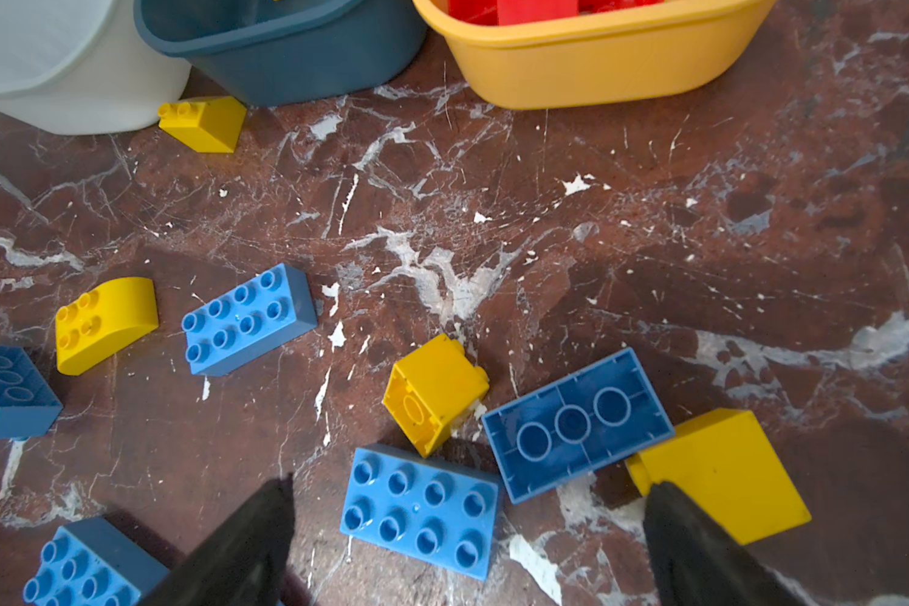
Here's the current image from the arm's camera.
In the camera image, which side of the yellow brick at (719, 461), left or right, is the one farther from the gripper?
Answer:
right
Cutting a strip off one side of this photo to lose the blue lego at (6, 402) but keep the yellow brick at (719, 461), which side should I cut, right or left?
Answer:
left
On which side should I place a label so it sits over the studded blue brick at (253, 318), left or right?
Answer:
left
